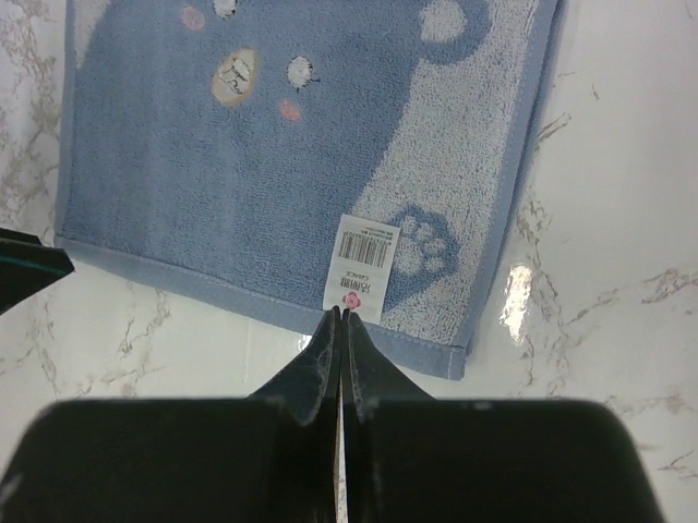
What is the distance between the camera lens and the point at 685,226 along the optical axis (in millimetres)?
177

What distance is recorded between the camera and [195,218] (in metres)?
0.240

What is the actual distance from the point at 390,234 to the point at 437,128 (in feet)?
0.180

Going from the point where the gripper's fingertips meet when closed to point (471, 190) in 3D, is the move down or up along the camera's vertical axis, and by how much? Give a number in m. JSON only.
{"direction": "up", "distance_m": 0.055}

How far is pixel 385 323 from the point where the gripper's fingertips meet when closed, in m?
0.072

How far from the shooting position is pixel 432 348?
213mm

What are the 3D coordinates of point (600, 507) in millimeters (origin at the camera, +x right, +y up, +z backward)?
(18, -17, -29)

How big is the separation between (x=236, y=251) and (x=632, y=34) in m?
0.208

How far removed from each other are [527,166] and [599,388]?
0.352 feet

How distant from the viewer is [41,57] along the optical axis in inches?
10.03

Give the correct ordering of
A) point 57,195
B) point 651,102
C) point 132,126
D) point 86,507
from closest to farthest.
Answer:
1. point 86,507
2. point 651,102
3. point 132,126
4. point 57,195

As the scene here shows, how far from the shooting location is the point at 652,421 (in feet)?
0.622

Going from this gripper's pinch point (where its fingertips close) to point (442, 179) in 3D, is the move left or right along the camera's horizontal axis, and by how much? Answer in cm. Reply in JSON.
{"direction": "right", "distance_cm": 4.7}

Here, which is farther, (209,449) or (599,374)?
(599,374)

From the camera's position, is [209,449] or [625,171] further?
[625,171]

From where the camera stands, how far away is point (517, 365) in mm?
203

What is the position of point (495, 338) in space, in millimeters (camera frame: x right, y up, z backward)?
(71, -36, -204)

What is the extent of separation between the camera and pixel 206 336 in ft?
0.813

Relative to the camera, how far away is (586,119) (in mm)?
182

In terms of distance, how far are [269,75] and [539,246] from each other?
6.18 inches

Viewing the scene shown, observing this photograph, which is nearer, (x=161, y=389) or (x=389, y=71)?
(x=389, y=71)

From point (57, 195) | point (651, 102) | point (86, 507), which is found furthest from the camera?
point (57, 195)

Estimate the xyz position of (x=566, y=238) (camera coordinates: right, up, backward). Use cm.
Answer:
(9.8, 1.1, -19.0)

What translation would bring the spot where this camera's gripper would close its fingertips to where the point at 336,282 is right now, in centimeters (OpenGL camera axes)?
(-0.4, 1.0, -7.2)

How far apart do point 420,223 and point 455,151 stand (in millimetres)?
37

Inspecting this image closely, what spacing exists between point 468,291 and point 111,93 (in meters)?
0.228

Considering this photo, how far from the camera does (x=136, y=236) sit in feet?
0.825
